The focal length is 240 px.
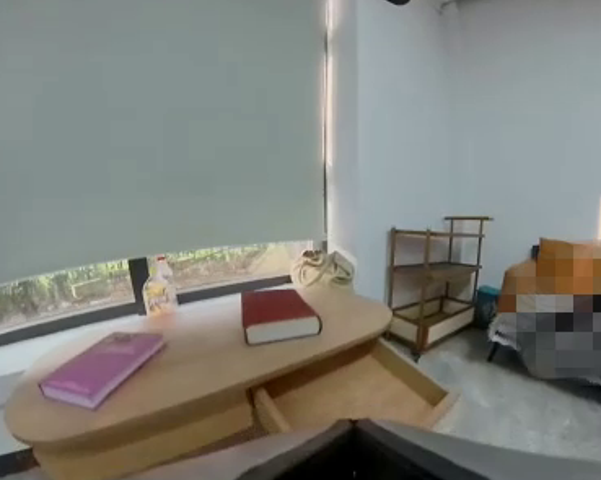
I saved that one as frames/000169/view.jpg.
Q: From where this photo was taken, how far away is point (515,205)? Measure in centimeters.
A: 132.1
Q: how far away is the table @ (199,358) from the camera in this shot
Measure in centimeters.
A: 42.5
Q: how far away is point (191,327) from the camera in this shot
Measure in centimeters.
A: 57.4
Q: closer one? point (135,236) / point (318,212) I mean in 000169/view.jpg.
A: point (135,236)
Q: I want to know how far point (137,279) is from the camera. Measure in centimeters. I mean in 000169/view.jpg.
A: 88.3
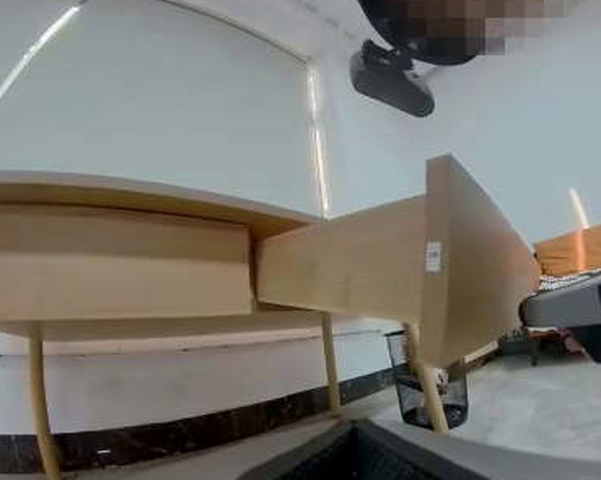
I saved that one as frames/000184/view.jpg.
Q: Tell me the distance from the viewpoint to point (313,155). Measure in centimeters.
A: 160.2
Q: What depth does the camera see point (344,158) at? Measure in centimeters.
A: 142.7
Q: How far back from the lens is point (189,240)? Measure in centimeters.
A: 27.5
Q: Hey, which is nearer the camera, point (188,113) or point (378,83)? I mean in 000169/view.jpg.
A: point (188,113)
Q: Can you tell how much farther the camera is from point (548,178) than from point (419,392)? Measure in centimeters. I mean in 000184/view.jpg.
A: 75.7
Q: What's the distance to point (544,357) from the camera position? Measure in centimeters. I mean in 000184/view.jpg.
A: 77.9
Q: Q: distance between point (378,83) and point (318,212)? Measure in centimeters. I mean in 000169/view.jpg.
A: 78.6
